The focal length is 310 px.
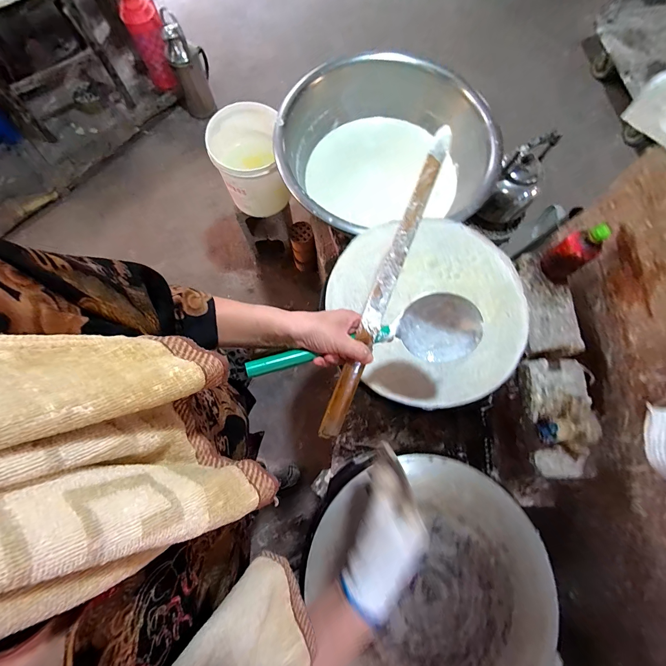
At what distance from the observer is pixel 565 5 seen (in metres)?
1.79

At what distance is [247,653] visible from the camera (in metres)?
0.22

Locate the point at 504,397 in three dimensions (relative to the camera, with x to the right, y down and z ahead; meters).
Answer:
(0.441, 0.167, 0.802)

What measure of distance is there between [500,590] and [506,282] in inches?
21.00

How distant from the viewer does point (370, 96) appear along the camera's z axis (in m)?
0.98

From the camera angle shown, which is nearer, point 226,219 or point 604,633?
point 604,633

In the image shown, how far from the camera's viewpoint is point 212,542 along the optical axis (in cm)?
26.9

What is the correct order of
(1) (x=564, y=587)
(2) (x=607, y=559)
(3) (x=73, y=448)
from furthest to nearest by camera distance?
(1) (x=564, y=587) > (2) (x=607, y=559) > (3) (x=73, y=448)

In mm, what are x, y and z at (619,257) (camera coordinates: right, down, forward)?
(628, -165, 683)

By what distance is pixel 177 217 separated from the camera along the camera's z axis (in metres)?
1.73

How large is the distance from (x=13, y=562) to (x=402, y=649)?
586 millimetres

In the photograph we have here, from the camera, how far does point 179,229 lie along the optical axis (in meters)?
1.69

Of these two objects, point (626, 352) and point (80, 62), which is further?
point (80, 62)

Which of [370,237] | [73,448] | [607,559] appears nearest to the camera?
[73,448]

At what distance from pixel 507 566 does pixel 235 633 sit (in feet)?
1.57

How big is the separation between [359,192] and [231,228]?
85.6 cm

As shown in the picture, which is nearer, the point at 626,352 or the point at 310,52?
the point at 626,352

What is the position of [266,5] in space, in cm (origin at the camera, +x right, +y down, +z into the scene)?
(-41.8, -204.8, 194.5)

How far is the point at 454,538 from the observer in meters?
0.51

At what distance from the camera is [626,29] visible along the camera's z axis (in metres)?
1.56

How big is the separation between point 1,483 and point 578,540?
1.22 metres

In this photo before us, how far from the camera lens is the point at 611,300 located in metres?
0.71

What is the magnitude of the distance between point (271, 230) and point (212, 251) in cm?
42.4
